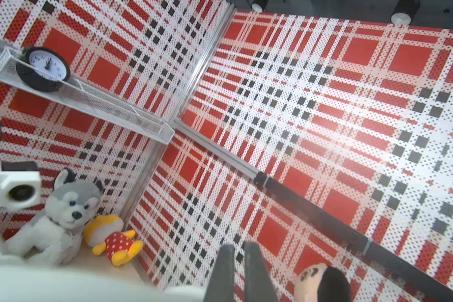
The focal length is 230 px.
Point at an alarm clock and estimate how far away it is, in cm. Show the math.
Pixel: (44, 78)
Opposite edges: (29, 86), (56, 52)
Apparent size = sqrt((56 - 29)**2 + (86 - 52)**2) = 43 px
True size ~ 9.5 cm
Depth = focal length * true size / apparent size = 230 * 9.5 / 43 = 50.8 cm
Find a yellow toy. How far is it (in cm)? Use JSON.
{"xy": [103, 235], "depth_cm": 72.5}
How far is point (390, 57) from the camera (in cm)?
56.5
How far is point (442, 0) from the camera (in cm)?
166.4
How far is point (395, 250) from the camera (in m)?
0.460
